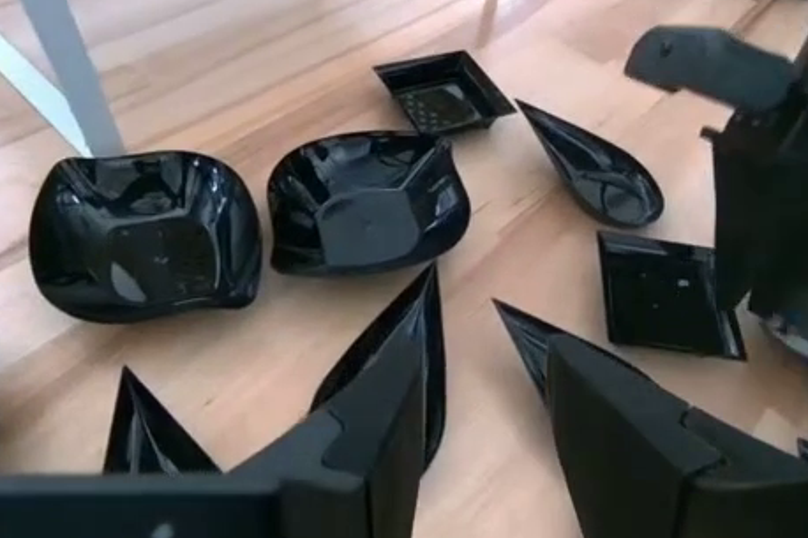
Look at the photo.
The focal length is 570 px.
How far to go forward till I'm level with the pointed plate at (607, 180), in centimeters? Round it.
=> 21 centimeters
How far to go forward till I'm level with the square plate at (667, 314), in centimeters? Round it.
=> 14 centimeters
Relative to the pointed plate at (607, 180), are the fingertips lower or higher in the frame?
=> lower
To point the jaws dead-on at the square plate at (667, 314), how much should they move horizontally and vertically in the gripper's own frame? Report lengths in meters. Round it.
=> right: 0.09 meters, down: 0.05 meters
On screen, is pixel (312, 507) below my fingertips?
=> yes
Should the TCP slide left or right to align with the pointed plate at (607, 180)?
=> right
